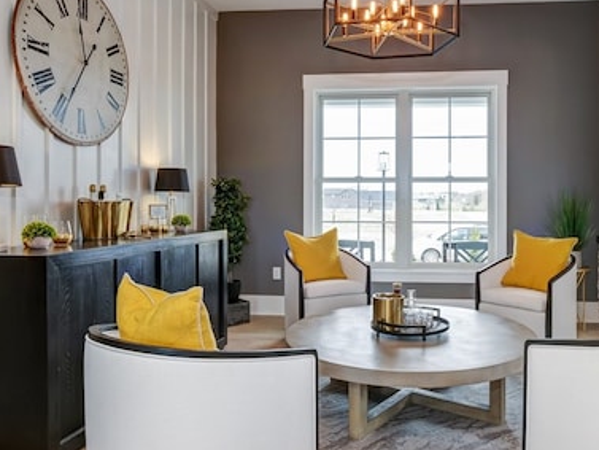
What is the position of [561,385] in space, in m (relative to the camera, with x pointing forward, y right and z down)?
(1.74, 0.86, 0.53)

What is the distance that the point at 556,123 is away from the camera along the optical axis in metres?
5.28

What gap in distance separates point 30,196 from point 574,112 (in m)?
4.64

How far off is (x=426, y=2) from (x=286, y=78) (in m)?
1.59

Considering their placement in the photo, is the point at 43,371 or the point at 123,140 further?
the point at 123,140

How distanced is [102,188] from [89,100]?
598 millimetres

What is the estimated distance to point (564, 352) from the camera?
173 centimetres

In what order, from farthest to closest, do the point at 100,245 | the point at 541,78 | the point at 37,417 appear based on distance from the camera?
the point at 541,78 → the point at 100,245 → the point at 37,417

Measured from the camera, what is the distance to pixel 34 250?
111 inches

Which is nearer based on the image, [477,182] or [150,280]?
[150,280]

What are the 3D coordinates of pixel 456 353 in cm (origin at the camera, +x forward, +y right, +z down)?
(242, 70, 57)

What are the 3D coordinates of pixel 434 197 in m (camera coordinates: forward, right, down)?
(5.69, 1.40, -0.28)

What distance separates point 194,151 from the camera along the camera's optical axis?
18.2 feet

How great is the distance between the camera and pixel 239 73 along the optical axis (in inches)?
238

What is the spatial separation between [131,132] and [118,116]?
281 mm

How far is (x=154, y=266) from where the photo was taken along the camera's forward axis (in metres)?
3.60

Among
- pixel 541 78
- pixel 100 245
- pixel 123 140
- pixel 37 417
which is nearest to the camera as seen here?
pixel 37 417

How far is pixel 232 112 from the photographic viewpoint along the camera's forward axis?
6.08m

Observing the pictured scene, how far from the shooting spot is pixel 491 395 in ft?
8.84

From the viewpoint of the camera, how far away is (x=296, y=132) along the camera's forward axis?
5.93 meters

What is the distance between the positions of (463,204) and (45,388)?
13.9 ft

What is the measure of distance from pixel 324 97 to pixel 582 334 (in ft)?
11.2

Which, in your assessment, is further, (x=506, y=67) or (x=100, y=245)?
(x=506, y=67)
